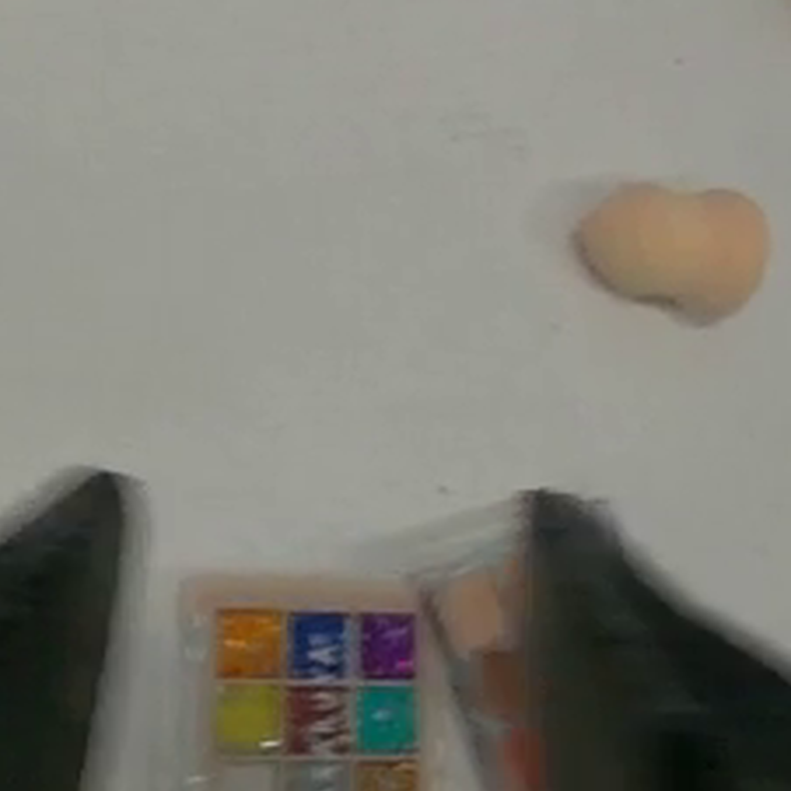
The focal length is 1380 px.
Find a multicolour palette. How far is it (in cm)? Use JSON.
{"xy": [313, 768], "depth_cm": 35.7}
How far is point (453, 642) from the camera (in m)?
0.37
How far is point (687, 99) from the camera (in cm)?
46.3
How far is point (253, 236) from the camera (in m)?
0.39
